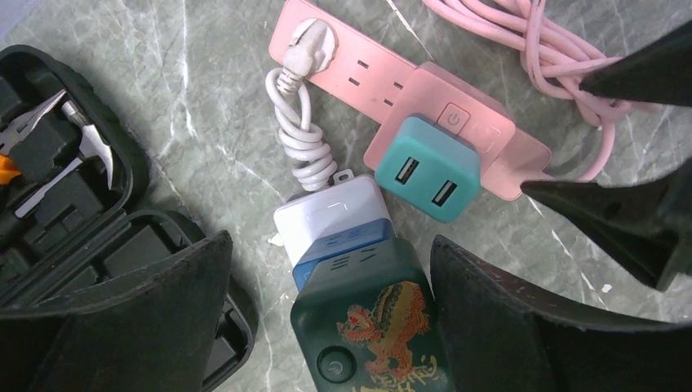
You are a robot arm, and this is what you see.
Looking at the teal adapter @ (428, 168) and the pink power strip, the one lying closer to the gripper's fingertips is the teal adapter.
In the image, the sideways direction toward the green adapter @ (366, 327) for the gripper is right.
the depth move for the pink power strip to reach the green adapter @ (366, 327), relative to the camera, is closer
